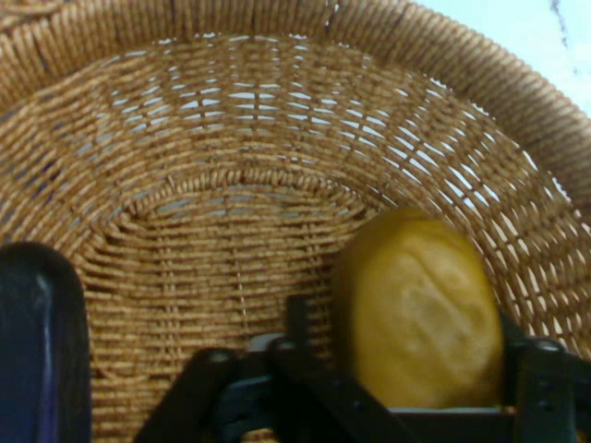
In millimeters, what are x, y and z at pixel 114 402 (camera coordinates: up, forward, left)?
(-68, 210, 68)

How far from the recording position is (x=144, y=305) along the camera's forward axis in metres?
0.22

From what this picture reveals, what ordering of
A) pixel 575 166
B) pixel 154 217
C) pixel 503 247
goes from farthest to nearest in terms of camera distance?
pixel 154 217
pixel 503 247
pixel 575 166

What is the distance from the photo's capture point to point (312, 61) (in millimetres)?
202

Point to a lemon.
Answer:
[420,318]

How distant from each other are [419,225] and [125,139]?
0.12m

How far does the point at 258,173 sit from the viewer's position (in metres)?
0.24

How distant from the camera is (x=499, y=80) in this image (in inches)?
6.89

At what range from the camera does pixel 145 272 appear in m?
0.23

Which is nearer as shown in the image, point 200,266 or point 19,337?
point 19,337

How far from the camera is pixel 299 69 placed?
0.21 meters

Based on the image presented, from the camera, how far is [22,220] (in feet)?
0.69

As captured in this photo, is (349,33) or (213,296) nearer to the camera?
(349,33)

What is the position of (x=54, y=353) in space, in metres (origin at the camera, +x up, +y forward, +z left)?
(-0.043, 0.183, 0.078)

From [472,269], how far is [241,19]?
0.368 ft

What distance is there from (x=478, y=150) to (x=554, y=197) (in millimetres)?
31

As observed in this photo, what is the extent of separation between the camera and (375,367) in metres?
0.17

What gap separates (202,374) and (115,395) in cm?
10.6
